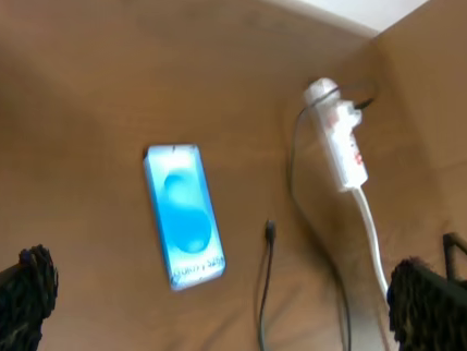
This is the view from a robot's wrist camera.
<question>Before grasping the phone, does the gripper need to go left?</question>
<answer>Yep.</answer>
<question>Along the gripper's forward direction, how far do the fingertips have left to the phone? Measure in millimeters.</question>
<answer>249mm.</answer>
